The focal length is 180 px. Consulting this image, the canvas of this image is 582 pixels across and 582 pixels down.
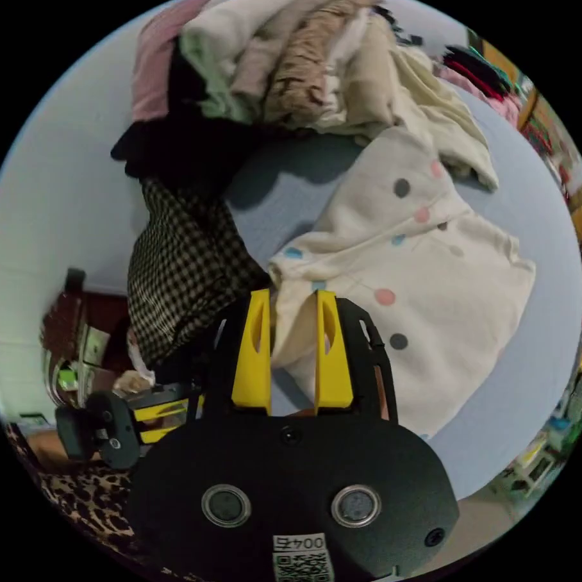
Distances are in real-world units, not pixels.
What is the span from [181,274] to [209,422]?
0.26 metres

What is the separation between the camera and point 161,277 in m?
0.25

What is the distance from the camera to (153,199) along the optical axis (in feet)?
0.81

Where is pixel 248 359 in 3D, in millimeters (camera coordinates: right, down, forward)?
(-19, 30, 74)

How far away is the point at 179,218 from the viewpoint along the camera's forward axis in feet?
0.78

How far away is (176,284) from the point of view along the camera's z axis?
247 mm

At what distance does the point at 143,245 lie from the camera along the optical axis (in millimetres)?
284

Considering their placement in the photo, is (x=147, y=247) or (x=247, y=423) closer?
(x=247, y=423)

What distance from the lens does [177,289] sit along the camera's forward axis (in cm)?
24.7

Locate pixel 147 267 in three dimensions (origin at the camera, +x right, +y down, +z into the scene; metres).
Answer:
(-0.270, -0.048, 0.271)

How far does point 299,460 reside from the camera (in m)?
0.04

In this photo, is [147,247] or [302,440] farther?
[147,247]

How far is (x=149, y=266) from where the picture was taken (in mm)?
267

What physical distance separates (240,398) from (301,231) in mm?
198

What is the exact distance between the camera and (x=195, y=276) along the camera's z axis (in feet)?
0.77

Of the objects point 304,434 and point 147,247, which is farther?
point 147,247

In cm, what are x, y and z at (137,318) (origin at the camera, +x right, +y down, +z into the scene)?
(-30.6, 4.9, 27.5)

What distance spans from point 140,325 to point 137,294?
0.201ft

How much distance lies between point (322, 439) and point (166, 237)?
0.33 m

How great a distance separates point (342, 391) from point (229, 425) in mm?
43

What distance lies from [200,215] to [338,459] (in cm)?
31.2
